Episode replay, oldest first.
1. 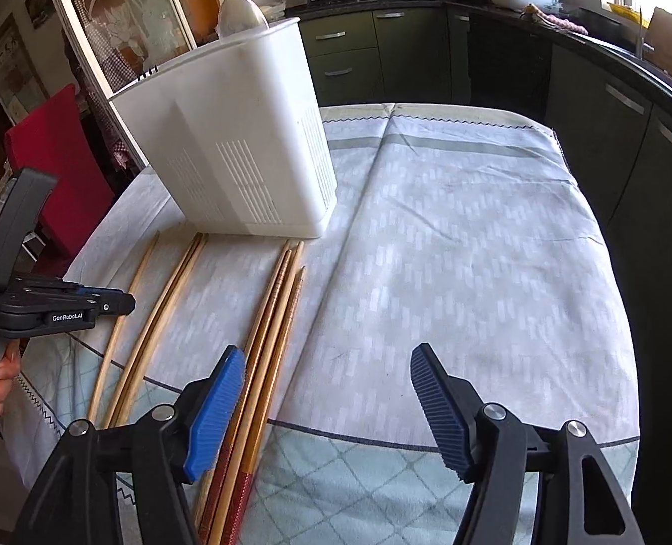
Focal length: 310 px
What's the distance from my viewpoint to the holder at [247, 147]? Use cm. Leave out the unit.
17.4
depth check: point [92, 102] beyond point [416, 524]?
yes
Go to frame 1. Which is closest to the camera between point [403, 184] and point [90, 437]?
point [90, 437]
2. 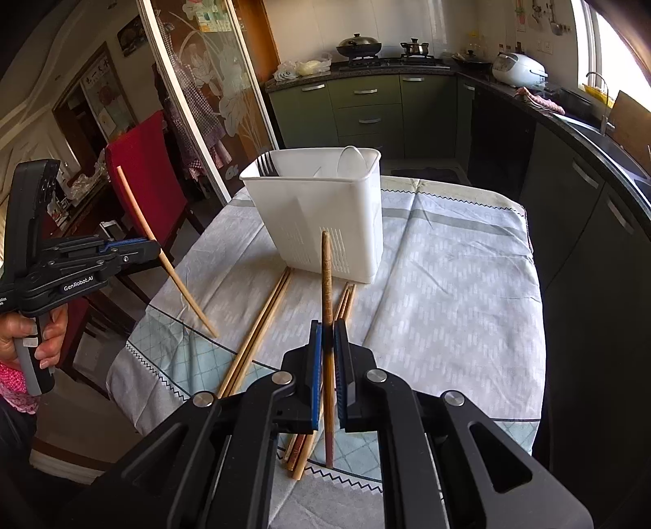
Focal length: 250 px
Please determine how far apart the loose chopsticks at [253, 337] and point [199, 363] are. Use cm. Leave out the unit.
8.7
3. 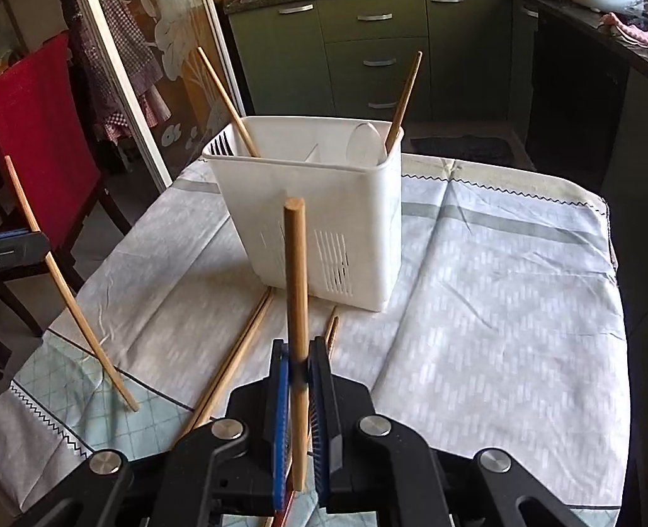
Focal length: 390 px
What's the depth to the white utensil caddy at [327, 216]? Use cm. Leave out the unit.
27.4
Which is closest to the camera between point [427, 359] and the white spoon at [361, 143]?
white spoon at [361, 143]
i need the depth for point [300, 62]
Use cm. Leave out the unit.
160.8
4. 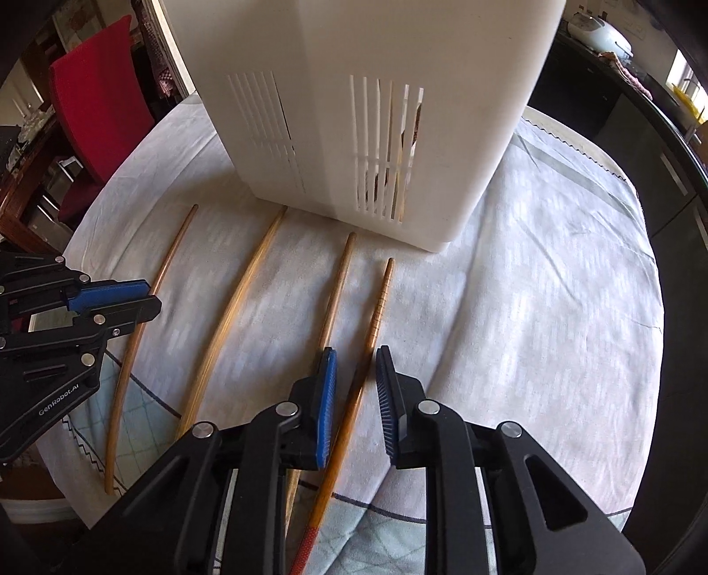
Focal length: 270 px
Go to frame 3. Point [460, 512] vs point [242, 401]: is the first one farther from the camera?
no
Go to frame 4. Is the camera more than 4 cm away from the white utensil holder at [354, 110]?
yes
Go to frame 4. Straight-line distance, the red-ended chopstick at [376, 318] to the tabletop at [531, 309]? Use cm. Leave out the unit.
9.2
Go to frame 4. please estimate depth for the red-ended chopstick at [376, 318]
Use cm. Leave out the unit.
13.3
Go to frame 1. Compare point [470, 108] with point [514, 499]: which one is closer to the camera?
point [514, 499]
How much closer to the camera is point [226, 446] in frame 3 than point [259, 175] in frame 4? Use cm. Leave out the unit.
6.7
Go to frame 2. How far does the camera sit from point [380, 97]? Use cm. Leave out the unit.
132.5
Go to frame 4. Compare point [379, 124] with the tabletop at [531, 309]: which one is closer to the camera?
point [379, 124]
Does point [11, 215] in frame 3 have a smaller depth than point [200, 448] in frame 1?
no
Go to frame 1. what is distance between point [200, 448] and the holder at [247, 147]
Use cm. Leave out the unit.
16.6
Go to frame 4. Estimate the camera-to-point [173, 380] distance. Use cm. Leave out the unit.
12.7
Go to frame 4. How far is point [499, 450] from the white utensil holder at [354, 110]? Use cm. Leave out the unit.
11.8
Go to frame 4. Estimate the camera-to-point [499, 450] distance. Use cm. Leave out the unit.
6.1
